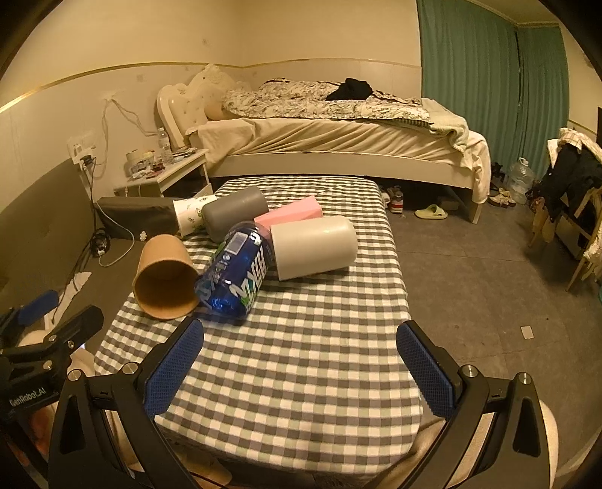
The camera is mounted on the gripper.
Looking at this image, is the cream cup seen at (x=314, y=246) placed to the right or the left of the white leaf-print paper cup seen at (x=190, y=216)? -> Right.
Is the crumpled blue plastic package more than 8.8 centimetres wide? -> Nope.
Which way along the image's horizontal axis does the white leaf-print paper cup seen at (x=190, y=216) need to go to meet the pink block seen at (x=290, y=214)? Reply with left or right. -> Right.
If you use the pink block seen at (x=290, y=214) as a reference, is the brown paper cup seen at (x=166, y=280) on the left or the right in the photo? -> Left.
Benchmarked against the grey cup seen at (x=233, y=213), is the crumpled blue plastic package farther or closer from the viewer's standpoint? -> Closer.
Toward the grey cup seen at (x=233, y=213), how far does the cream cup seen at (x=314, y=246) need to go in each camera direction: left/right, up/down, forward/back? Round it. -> Left 12 centimetres, up 6 centimetres, forward 8 centimetres.
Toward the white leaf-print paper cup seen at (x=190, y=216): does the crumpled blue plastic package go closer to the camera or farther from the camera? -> Farther.
